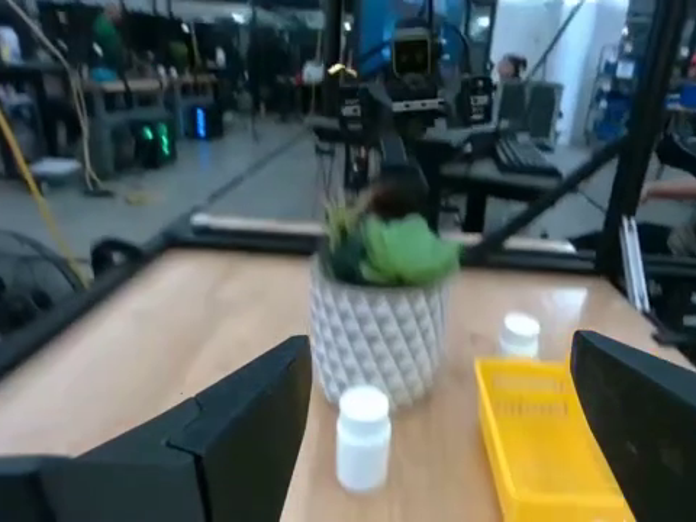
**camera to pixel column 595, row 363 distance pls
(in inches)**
3.6 inches

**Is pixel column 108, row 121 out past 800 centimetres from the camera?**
no

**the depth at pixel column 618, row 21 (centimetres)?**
333.8 centimetres

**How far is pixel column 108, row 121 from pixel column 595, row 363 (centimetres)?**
449.7 centimetres

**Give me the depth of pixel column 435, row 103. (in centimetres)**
53.9 centimetres

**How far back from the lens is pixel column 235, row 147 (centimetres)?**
538.8 centimetres

